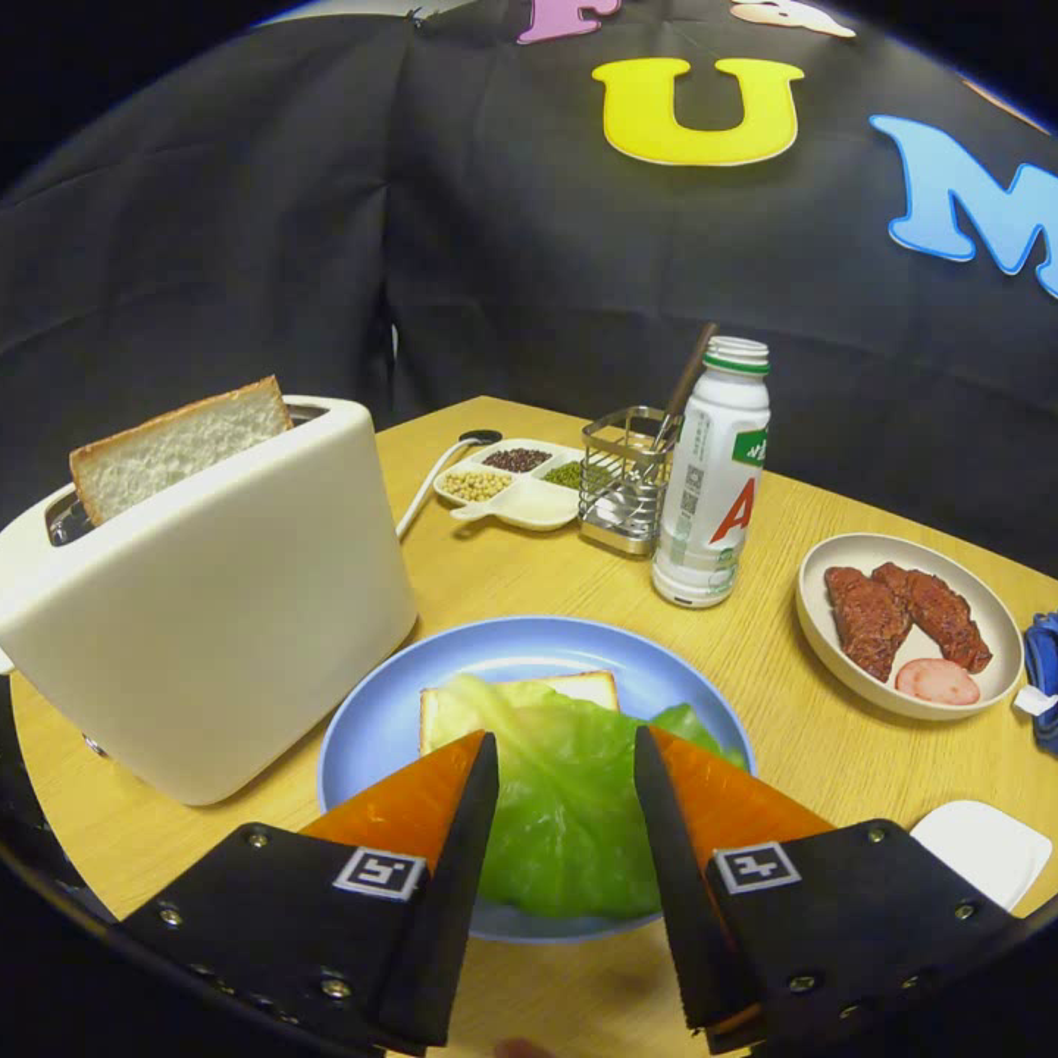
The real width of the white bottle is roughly 56 millimetres.
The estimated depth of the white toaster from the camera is 171 millimetres.
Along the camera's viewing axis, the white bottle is 282 millimetres out.
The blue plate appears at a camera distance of 229 millimetres.
